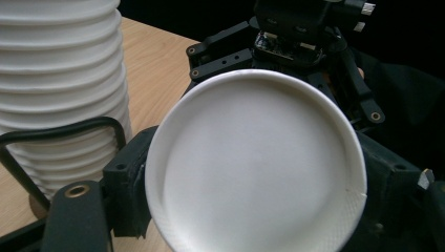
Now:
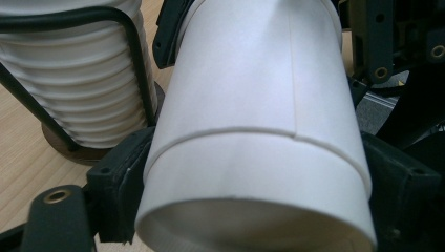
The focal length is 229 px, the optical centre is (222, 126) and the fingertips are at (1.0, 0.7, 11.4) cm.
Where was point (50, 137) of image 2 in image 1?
[35, 207]
